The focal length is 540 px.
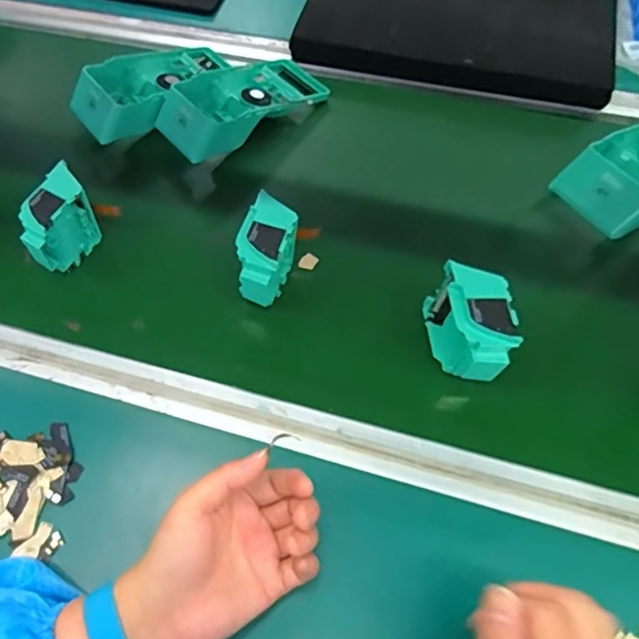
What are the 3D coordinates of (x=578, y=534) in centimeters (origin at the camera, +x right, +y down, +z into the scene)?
(17.9, 15.3, 42.5)

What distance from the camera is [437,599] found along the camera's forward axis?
1.271ft

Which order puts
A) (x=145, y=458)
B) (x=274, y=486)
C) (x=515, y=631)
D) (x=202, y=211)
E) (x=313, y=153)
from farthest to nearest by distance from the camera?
(x=313, y=153) > (x=202, y=211) > (x=145, y=458) > (x=274, y=486) > (x=515, y=631)

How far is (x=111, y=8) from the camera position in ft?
2.202

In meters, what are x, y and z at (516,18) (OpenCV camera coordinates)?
(0.217, -0.344, 0.657)

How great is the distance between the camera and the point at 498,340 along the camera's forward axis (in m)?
0.414

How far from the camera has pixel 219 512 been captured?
0.345 metres

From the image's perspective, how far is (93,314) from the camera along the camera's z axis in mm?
458

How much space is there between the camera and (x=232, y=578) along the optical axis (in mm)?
342

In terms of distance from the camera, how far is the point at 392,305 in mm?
502

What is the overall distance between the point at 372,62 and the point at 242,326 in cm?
36.3

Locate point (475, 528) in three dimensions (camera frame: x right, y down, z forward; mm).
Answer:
(107, 150, 414)

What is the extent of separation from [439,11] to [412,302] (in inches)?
14.85

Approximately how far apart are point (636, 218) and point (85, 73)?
53.9 centimetres

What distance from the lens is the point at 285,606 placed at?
0.378 metres

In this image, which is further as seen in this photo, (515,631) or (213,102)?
(213,102)

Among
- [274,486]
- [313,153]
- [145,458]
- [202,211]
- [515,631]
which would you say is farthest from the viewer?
[313,153]

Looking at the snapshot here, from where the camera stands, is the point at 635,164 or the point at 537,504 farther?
the point at 635,164

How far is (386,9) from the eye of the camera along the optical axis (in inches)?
25.27

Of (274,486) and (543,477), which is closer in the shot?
(274,486)

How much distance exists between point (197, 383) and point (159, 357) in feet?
0.147

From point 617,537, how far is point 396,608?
167 mm

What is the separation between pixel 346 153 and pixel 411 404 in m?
0.276
